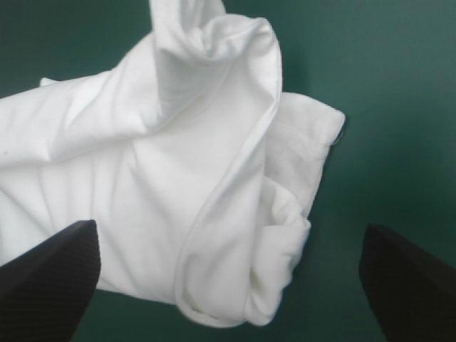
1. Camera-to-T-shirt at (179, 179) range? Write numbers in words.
Eighteen centimetres.
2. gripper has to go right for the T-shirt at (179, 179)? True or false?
False.
